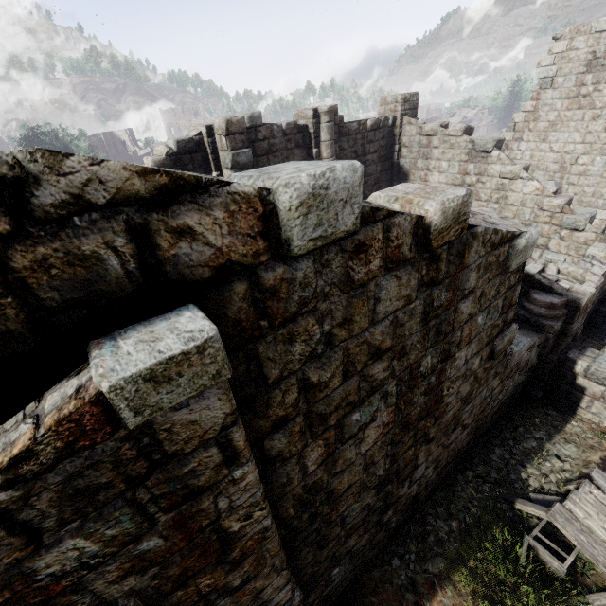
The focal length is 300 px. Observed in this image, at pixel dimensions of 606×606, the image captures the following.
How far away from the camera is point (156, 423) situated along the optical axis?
1.28m

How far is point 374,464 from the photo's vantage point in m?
4.03

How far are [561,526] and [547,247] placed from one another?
9.70 m

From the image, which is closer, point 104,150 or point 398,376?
point 398,376

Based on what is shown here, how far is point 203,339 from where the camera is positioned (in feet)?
4.06

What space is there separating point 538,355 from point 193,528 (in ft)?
29.0

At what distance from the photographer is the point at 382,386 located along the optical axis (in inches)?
130

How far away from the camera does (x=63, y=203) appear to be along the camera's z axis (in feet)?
3.71

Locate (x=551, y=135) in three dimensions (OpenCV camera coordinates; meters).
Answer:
(11.38, -7.65, 13.87)

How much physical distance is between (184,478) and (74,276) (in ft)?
3.49

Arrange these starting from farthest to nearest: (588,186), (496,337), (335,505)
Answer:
(588,186) > (496,337) > (335,505)

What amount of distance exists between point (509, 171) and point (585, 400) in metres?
8.26

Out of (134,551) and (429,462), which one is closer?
(134,551)

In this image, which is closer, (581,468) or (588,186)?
(581,468)

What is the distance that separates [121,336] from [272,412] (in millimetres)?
1378

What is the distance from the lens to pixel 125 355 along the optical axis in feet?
3.76

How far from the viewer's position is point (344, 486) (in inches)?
146

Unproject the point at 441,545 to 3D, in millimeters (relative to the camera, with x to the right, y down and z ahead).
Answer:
(2759, 4831, 6027)

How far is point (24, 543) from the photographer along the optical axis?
1.13 metres

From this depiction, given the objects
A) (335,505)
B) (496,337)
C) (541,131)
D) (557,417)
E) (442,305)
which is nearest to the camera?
(442,305)

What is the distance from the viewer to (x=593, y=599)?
16.5 ft

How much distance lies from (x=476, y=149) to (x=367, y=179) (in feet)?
15.1

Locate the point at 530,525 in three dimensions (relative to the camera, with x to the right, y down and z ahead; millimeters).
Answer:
(4600, 4505, 6121)
